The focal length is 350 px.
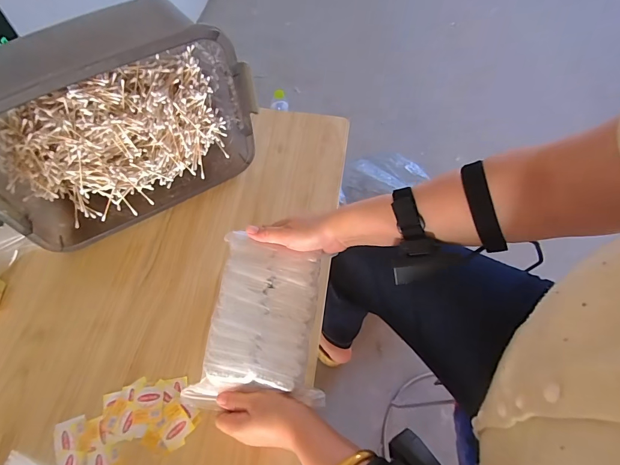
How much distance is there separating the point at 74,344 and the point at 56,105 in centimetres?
34.8

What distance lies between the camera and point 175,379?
45.7 centimetres

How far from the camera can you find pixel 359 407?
3.017 feet

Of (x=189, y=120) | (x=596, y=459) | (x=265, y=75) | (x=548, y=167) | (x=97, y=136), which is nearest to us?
(x=596, y=459)

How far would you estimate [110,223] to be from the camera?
54.9 cm

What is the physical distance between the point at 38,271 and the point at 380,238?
0.52 metres

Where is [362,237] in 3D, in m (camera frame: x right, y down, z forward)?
(0.061, 0.005, 0.432)

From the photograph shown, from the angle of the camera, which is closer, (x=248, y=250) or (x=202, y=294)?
(x=248, y=250)

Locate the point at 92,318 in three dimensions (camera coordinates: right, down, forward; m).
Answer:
(-0.323, 0.127, 0.492)

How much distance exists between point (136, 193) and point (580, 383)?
23.07 inches

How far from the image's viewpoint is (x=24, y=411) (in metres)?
0.43

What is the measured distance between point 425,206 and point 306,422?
258mm

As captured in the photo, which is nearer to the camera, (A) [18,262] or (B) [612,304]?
(B) [612,304]

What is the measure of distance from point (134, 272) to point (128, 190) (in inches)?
5.47

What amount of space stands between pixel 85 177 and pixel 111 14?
24.2cm

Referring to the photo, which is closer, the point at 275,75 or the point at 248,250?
the point at 248,250

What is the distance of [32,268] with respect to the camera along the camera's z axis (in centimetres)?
51.2

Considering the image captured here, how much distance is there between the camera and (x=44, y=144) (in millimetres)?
484

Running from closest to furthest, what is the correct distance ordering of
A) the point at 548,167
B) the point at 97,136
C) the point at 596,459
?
1. the point at 596,459
2. the point at 548,167
3. the point at 97,136

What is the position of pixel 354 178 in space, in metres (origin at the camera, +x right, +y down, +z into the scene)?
(0.121, -0.155, 1.023)

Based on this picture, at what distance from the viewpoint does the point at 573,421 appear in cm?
18.6

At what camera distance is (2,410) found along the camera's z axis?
433 mm

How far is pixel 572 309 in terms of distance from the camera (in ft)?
0.69
